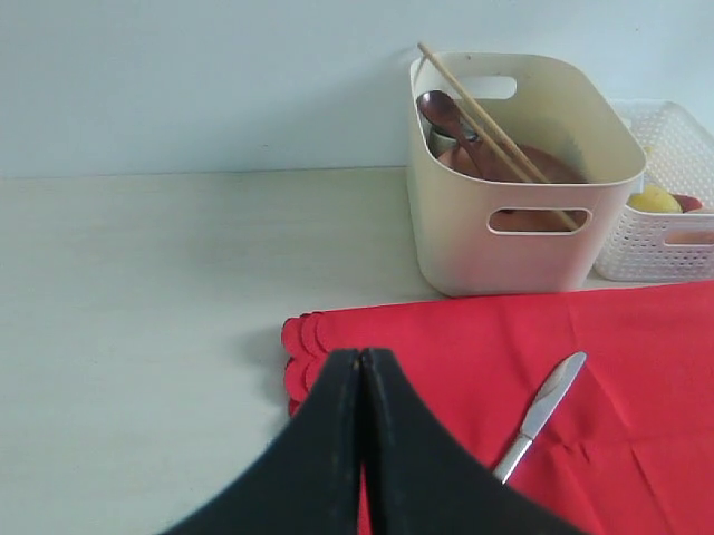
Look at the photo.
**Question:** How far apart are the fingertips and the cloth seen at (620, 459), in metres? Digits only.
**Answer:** 0.346

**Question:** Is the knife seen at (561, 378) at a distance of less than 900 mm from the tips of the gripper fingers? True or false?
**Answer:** true

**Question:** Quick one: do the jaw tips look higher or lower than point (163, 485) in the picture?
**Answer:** higher

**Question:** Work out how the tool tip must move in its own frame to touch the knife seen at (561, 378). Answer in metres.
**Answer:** 0.161 to the right / 0.180 down / 0.268 forward

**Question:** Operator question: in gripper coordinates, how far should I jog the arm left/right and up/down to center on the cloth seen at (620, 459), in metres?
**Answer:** 0.184 to the right / 0.206 down

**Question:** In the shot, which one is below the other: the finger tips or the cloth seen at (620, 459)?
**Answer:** the cloth seen at (620, 459)

